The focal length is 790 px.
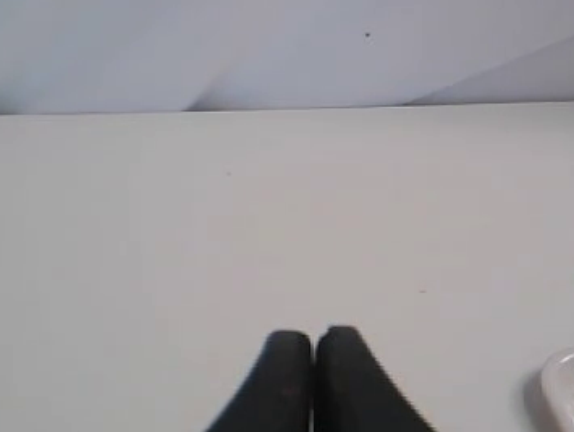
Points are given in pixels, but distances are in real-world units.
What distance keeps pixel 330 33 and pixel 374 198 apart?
0.555 ft

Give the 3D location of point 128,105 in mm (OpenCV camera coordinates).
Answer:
(-136, -94, 685)

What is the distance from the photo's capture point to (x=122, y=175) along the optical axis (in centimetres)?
59.9

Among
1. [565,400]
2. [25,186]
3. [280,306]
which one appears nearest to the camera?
[565,400]

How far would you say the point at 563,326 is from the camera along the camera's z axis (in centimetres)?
43.3

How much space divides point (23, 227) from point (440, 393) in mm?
303

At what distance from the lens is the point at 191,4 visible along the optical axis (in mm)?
629

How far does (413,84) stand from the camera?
26.97 inches

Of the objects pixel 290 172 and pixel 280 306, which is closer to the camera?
pixel 280 306

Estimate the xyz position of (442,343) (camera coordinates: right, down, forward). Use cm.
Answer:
(8.3, 6.8, 42.5)

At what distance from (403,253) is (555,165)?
0.550 feet

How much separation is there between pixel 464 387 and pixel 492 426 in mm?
27

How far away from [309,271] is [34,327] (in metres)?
0.161

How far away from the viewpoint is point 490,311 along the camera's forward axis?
0.447m

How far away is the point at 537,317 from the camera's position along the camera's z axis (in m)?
0.440

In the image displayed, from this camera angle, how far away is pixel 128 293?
474 mm

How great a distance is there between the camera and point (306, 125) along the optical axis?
667 millimetres

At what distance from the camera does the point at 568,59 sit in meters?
0.670

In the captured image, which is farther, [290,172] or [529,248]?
[290,172]

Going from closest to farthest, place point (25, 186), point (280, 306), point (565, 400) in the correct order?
point (565, 400)
point (280, 306)
point (25, 186)

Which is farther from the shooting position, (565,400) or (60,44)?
(60,44)

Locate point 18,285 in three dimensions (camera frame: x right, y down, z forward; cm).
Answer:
(-16.0, 4.2, 48.3)

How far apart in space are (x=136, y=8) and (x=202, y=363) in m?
0.328
